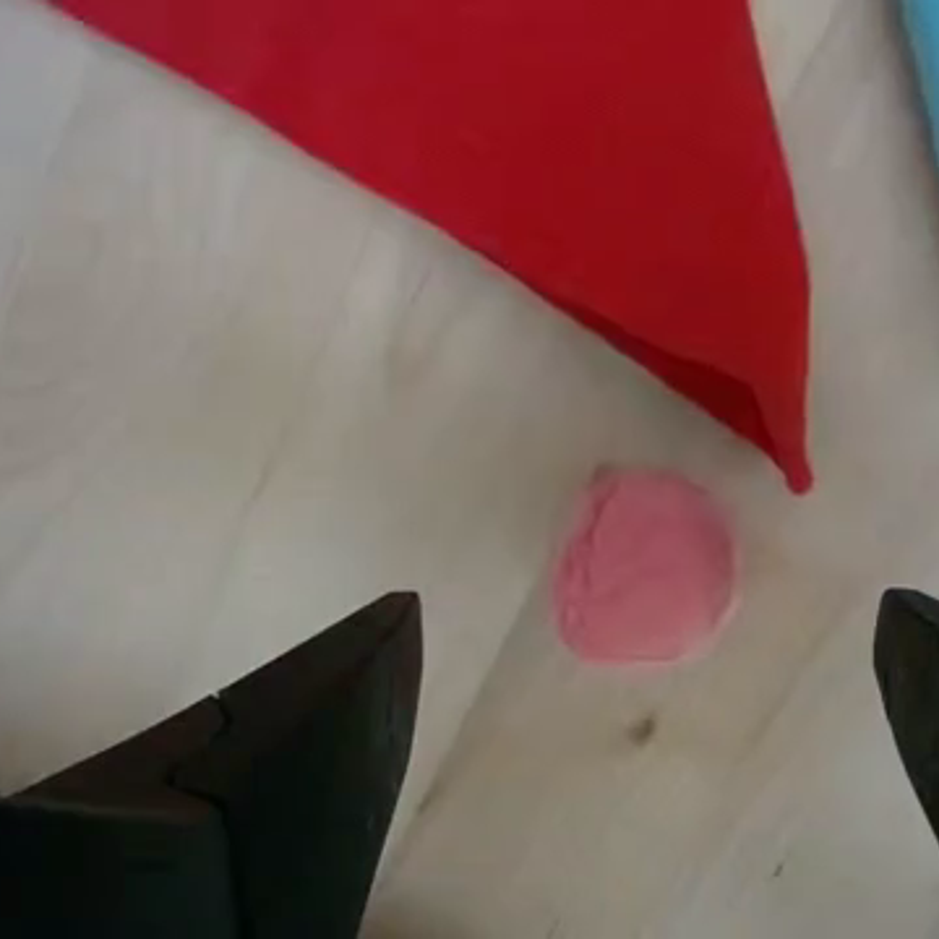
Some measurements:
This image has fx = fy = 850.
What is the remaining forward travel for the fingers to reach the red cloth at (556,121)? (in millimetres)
29 mm more.

